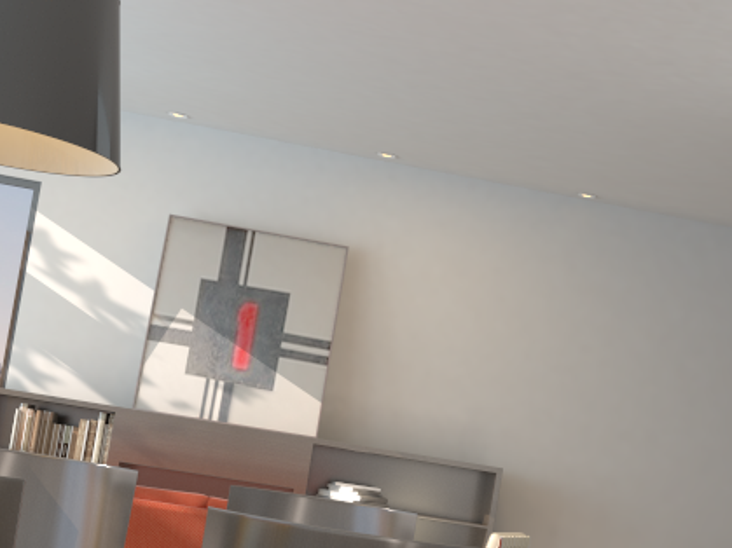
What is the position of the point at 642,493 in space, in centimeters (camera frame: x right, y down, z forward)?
(195, 155, 1079)

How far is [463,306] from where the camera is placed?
10.9 m

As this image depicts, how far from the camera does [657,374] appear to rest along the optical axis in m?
10.9

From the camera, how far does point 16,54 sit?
3.12 metres

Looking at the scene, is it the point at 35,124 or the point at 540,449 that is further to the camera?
the point at 540,449

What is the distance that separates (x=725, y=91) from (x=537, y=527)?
13.7 ft

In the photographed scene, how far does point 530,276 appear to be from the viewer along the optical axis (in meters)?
10.9

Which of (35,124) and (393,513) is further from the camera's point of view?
(393,513)

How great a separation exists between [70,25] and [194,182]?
7725 mm

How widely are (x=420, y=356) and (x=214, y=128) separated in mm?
2092

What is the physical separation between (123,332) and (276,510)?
22.6 ft

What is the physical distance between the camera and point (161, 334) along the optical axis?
1049 centimetres

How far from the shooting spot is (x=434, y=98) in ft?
29.1

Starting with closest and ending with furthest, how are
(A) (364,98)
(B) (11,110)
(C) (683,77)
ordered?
(B) (11,110) → (C) (683,77) → (A) (364,98)

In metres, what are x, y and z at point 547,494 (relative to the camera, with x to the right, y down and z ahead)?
(1.27, 1.55, 10.76)

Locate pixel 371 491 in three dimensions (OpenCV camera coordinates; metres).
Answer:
(0.03, 1.43, 10.21)

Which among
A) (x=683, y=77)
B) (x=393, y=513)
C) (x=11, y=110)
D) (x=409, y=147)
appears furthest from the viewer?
(x=409, y=147)

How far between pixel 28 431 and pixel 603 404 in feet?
12.7

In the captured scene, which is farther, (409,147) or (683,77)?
(409,147)

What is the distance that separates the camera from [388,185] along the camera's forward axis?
35.9 feet

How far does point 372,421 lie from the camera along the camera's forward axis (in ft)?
35.3

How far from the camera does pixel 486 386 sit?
35.5 feet

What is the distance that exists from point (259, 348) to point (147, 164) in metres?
1.49
